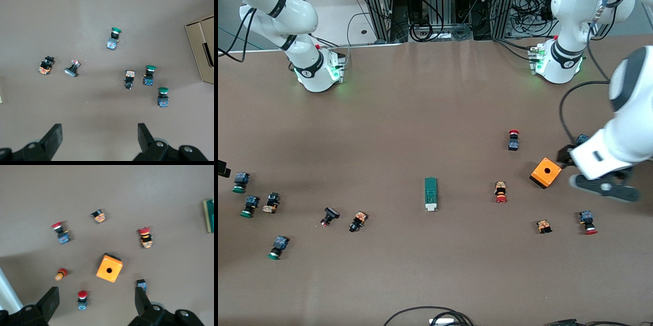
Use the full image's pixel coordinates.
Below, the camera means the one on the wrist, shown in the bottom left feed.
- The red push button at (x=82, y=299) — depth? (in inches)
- 21.6 inches
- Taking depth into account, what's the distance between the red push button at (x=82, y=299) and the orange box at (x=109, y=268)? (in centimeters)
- 19.7 centimeters
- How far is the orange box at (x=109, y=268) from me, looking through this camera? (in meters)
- 0.480 meters
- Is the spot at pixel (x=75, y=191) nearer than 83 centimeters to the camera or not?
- yep
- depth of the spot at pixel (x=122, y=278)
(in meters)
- 0.549 meters
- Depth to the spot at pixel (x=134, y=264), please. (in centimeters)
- 53.2 centimeters
